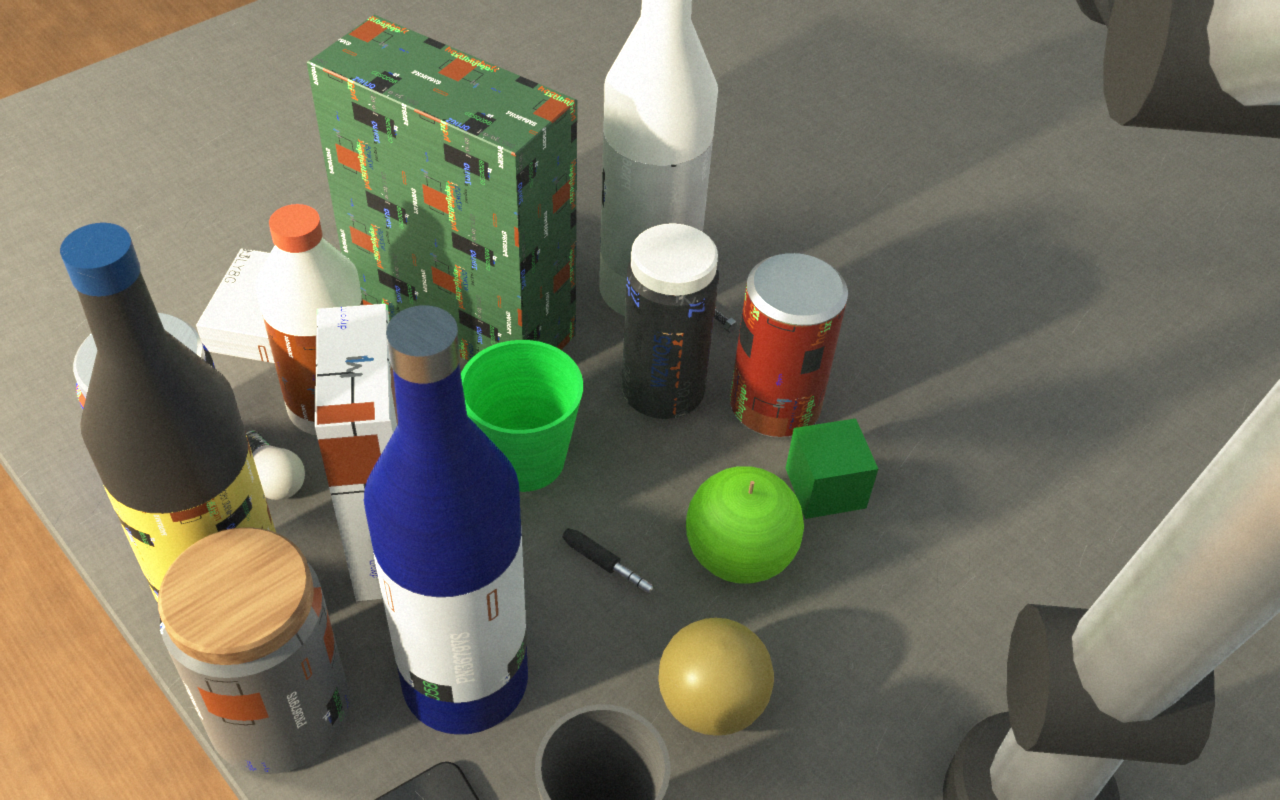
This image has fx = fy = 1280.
Operator: In this picture, how far from the camera is the plug @ (603,558) (centimetres)? Answer in a sentence.
Robot: It's roughly 81.5 centimetres from the lens.
Operator: How far is it from the box @ (354,423) over to the bottle @ (447,540) (centimetres)? Tell me briefly.
Robot: Looks like 10.7 centimetres.
Operator: please estimate depth for the box @ (354,423)
Answer in centimetres. Tell me briefly.
Robot: Approximately 67.1 centimetres.
Operator: What is the depth value of the bottle @ (447,540) (centimetres)? Tell me briefly.
Robot: Depth: 60.0 centimetres.
Operator: Estimate the distance that separates pixel (743,394) and the plug @ (603,558). Answer in centimetres. Tell me briefly.
Robot: 15.7 centimetres
Operator: Tell me the distance between the camera and pixel (1084,54). Answer in centimetres. Tell me briefly.
Robot: Estimated at 122.8 centimetres.
Operator: Along the viewing direction, how far away is pixel (743,394) (centimetres)? Tell me briefly.
Robot: About 88.2 centimetres from the camera.
Operator: Is pixel (552,635) further back in the scene than pixel (218,568)? Answer yes or no.
Robot: Yes
